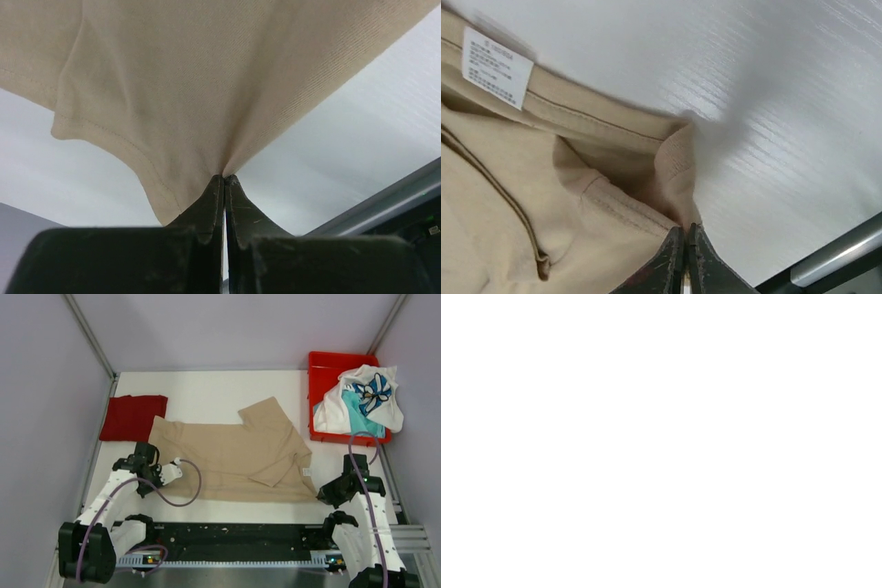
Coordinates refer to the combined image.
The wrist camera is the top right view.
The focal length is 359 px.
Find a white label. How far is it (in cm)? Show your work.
Position in the image: (497, 67)
Opposite edges: (462, 51), (527, 86)
Size in the image = sqrt((527 - 462)^2 + (86 - 51)^2) = 74 px
True size: about 3.3 cm
Distance = focal length * true size / size in the image = 359 * 3.3 / 74 = 16.0 cm
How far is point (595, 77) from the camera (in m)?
0.156
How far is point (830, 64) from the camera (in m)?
0.127
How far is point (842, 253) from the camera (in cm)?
18.8
